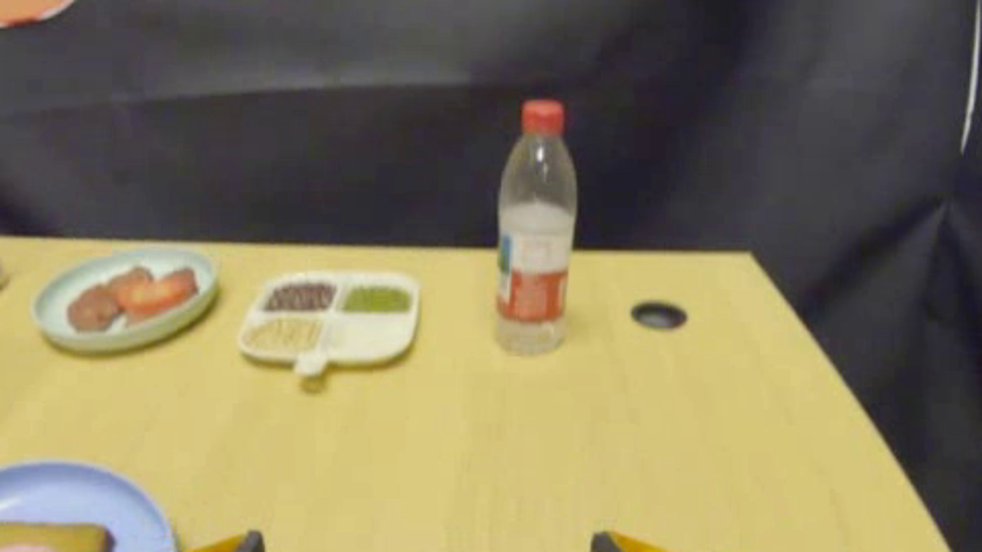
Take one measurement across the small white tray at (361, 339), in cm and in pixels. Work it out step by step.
True size ≈ 16.2 cm
Opposite edges: (241, 324), (416, 324)
Size in pixels = 416 - 241 = 175 px
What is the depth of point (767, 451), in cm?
41.7
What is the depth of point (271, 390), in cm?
49.9
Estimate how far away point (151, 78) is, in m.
0.806
